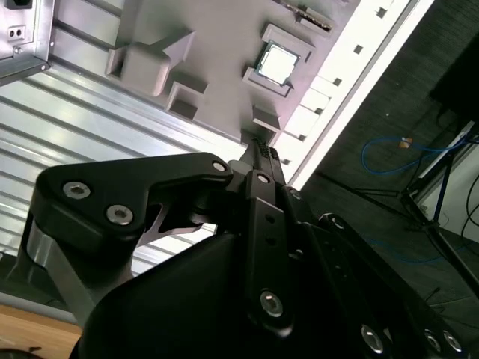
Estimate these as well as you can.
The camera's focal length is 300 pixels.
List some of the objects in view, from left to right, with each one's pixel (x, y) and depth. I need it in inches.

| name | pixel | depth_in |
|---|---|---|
| metal power outlet box | [26, 25] | 11.9 |
| blue cable | [389, 248] | 63.8 |
| black tripod stand | [415, 216] | 45.4 |

